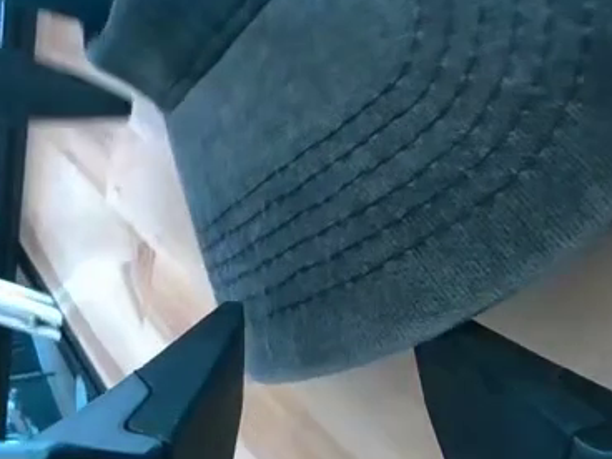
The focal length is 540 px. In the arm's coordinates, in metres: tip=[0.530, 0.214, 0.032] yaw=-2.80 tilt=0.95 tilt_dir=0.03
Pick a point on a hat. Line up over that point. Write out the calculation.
Hat: pixel (421, 92)
Going straight down, the gripper lands at: (346, 333)
Gap right in the picture ≈ 0.009 m
Gap up in the picture ≈ 0.048 m
Picture right, in the arm's axes = (cos(yaw), sin(yaw)) = (cos(-2.80), sin(-2.80)) = (-0.942, -0.335)
Picture up, in the arm's axes = (-sin(yaw), cos(yaw)) = (0.335, -0.942)
Move = gap right * picture right + gap up * picture up = 0.009 * (-0.942, -0.335) + 0.048 * (0.335, -0.942) = (0.008, -0.048) m
New position = tip + move = (0.530, 0.214) + (0.008, -0.048) = (0.538, 0.166) m
Distance to move = sqrt(0.008^2 + (-0.048)^2) = 0.049 m
Lined up before the move (within 0.02 m)? 0.049 >= 0.02, so no
